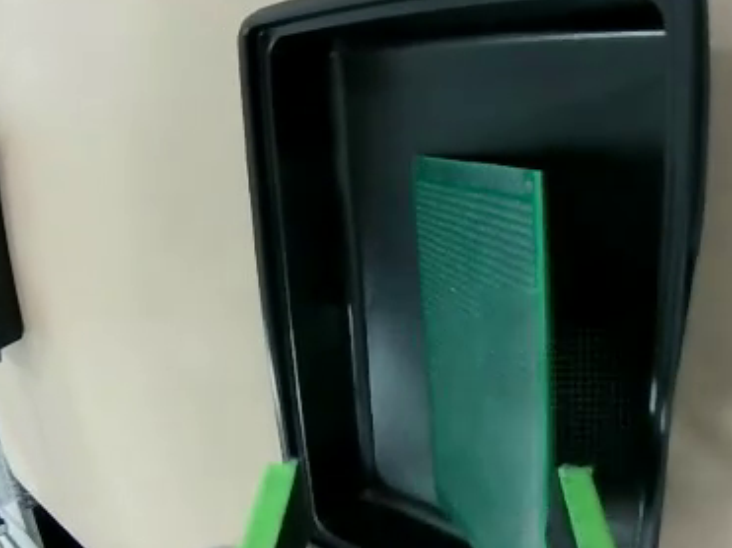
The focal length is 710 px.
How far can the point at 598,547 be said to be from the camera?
0.11 meters

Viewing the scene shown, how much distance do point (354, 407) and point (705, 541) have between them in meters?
0.13

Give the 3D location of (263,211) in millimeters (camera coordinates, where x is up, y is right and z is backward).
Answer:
(19, -32, -218)

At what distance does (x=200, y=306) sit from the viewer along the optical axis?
0.32m

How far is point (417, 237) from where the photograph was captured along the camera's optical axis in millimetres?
214

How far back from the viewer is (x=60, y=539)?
2372 mm

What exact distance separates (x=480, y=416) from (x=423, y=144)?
81 mm

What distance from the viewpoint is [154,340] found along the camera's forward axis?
14.25 inches

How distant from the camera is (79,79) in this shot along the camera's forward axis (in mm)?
362

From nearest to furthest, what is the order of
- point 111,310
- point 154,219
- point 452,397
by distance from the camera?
1. point 452,397
2. point 154,219
3. point 111,310

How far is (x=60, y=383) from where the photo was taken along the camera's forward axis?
49.7cm

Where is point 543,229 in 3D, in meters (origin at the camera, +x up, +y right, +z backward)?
(0.010, 0.038, -0.149)

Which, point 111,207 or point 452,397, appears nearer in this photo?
point 452,397

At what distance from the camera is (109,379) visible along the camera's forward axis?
421 millimetres

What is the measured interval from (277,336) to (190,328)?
0.12 m

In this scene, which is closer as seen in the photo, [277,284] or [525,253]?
[525,253]

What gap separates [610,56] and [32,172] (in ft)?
1.33

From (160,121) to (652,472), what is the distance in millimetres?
256

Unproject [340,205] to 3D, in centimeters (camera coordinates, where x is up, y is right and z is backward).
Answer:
(2.2, -0.9, -23.2)

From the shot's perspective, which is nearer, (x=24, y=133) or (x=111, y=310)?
(x=111, y=310)

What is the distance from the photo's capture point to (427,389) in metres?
0.23

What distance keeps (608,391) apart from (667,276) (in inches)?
2.19

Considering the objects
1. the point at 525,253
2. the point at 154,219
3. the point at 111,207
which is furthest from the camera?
the point at 111,207
